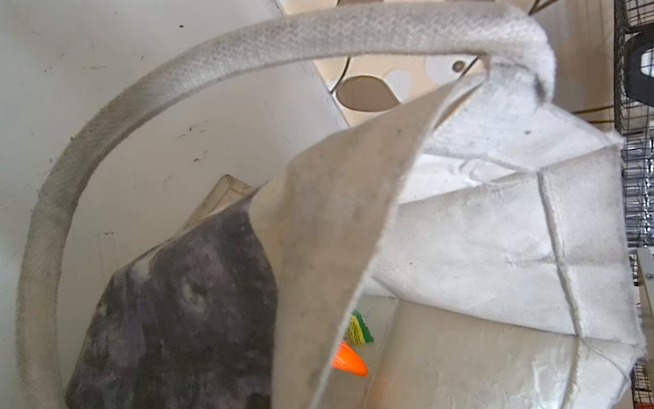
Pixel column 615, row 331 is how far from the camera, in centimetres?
Approx. 22.4 cm.
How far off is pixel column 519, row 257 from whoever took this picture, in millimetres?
Approx. 213 mm.
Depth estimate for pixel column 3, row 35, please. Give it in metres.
Approx. 0.228 m.
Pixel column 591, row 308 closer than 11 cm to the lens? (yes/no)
No.
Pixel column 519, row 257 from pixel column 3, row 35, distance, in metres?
Approx. 0.343 m.
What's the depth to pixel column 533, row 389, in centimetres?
Approx. 24.1 cm.
